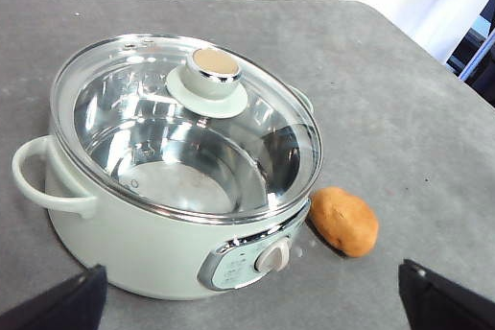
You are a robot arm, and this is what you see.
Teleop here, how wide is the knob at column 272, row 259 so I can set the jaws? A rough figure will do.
3 centimetres
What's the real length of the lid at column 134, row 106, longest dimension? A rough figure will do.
23 centimetres
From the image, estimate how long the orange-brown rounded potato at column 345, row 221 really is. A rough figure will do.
9 centimetres
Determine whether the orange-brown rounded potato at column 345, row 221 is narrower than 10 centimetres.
Yep
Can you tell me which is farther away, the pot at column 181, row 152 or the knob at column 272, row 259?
The pot
